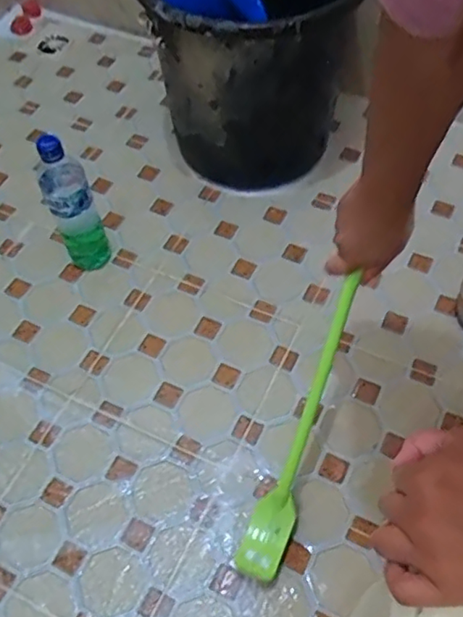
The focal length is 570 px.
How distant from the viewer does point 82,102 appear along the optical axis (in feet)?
3.746

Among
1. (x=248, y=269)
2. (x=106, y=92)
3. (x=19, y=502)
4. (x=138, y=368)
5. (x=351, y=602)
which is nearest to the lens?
(x=351, y=602)

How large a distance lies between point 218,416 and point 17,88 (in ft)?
2.678

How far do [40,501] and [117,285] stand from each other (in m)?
0.348

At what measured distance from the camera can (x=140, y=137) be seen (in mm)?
1076

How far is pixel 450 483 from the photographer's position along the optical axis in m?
0.297

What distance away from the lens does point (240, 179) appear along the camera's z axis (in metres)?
0.983

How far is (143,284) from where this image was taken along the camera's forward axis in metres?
0.898

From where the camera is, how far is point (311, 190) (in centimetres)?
99.7

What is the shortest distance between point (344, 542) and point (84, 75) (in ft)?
3.298

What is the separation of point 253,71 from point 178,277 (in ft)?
1.018

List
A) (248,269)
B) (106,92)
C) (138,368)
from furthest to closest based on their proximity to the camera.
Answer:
1. (106,92)
2. (248,269)
3. (138,368)

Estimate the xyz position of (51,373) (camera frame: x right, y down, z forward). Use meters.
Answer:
(-0.262, 0.096, 0.812)

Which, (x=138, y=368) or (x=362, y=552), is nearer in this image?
(x=362, y=552)

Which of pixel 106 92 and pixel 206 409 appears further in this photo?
pixel 106 92

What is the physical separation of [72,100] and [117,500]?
31.60 inches

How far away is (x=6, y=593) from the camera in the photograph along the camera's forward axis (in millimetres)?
642

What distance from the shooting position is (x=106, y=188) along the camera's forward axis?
1.012 metres

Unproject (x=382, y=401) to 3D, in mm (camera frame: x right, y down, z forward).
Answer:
(207, 130, 772)

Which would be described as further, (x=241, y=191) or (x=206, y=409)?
(x=241, y=191)

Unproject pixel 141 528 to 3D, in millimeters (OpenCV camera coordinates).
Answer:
(-112, 276, 681)

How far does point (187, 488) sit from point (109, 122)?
717mm

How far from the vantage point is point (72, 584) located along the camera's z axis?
0.644 m
